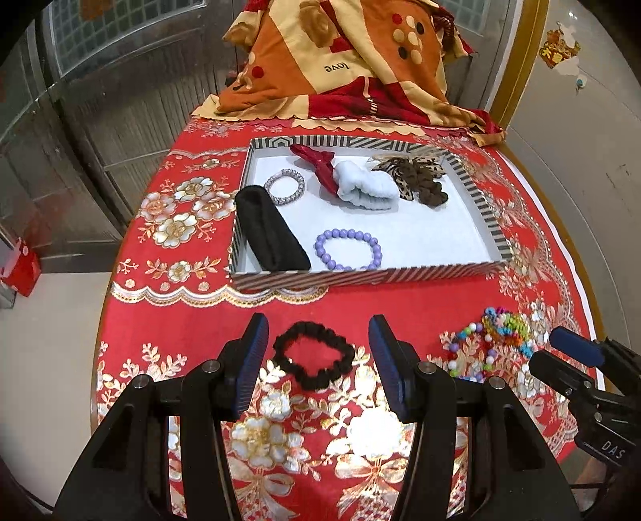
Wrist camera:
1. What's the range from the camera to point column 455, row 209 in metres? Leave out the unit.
0.322
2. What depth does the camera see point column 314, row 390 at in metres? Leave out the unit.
0.196
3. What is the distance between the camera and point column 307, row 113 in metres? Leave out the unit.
0.427
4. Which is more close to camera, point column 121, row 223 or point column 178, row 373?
point column 178, row 373
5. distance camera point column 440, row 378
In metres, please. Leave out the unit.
0.070
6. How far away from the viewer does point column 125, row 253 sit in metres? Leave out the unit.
0.242
